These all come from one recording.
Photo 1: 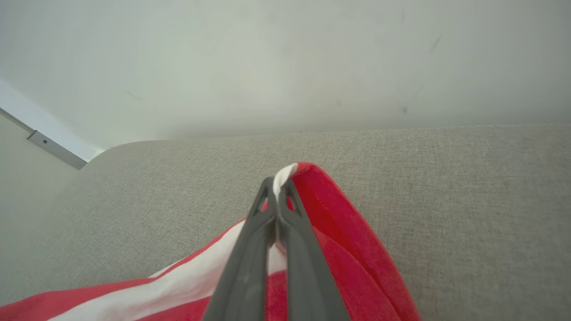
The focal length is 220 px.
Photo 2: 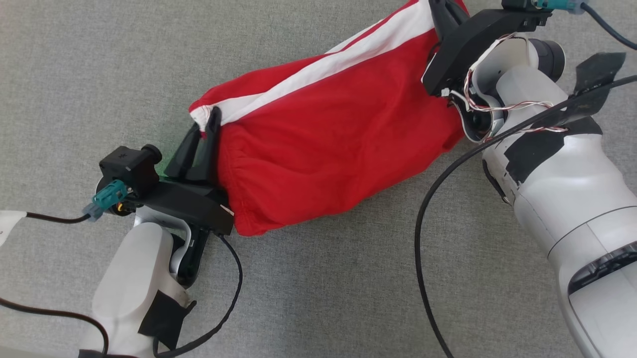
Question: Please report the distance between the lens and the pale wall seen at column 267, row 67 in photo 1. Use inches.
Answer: Looks like 10.0 inches.

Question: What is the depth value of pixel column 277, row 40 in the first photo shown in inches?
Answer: I'd estimate 9.0 inches.

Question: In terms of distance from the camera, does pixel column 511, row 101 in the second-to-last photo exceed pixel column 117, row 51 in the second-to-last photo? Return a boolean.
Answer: False

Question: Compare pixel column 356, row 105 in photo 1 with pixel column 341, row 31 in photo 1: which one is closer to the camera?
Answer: Pixel column 341, row 31 in photo 1 is the nearer one.

